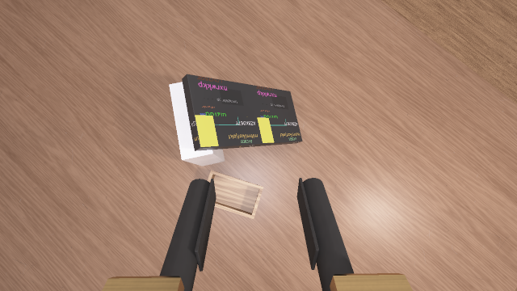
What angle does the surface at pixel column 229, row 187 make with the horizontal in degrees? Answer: about 0 deg
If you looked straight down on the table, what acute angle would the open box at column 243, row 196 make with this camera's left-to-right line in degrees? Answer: about 18 deg
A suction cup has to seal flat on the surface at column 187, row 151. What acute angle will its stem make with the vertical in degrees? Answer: about 0 deg
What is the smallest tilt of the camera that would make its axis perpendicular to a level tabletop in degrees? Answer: about 9 deg
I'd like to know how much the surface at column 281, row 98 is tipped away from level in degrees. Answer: about 42 deg
